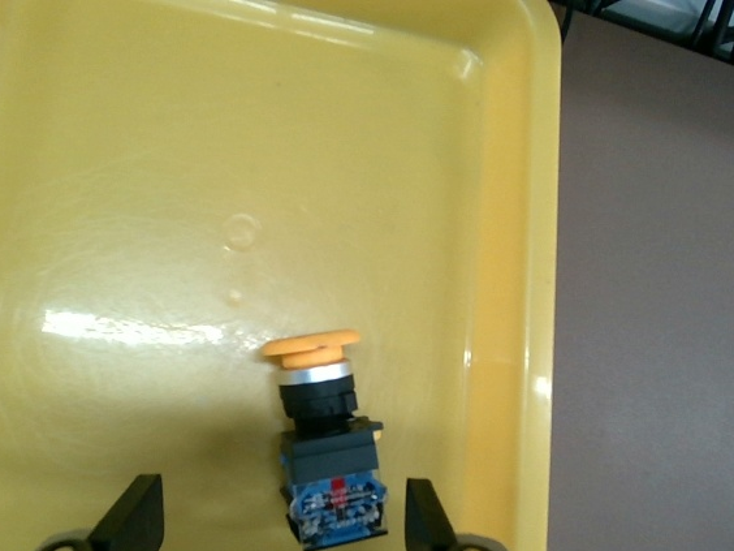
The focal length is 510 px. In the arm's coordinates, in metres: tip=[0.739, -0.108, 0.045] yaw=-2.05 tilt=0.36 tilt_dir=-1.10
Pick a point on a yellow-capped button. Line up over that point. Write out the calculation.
Yellow-capped button: pixel (326, 450)
Spot straight below the gripper: (270, 478)
Offset right in the image ≈ 0.017 m
Offset up in the image ≈ 0.013 m
Image right, in the arm's axes = (cos(yaw), sin(yaw)) = (cos(-2.05), sin(-2.05)) = (-0.461, -0.887)
Image up, in the arm's axes = (-sin(yaw), cos(yaw)) = (0.887, -0.461)
Move = offset right × image right + offset up × image up = 0.017 × (-0.461, -0.887) + 0.013 × (0.887, -0.461) = (0.004, -0.021) m
New position = tip + move = (0.739, -0.108) + (0.004, -0.021) = (0.743, -0.129) m
Distance to move = √(0.004² + (-0.021)²) = 0.021 m
Lined up before moving (within 0.02 m)? 0.021 ≥ 0.02, so no
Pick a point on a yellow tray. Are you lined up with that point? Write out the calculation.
Yellow tray: pixel (135, 197)
Spot straight below the gripper: (270, 478)
Offset right in the image ≈ -0.057 m
Offset up in the image ≈ 0.116 m
Image right, in the arm's axes = (cos(yaw), sin(yaw)) = (cos(-2.05), sin(-2.05)) = (-0.461, -0.887)
Image up, in the arm's axes = (-sin(yaw), cos(yaw)) = (0.887, -0.461)
Move = offset right × image right + offset up × image up = -0.057 × (-0.461, -0.887) + 0.116 × (0.887, -0.461) = (0.129, -0.003) m
New position = tip + move = (0.739, -0.108) + (0.129, -0.003) = (0.868, -0.111) m
Distance to move = √(0.129² + (-0.003)²) = 0.129 m
Lined up (within 0.02 m)? 0.129 ≥ 0.02, so no
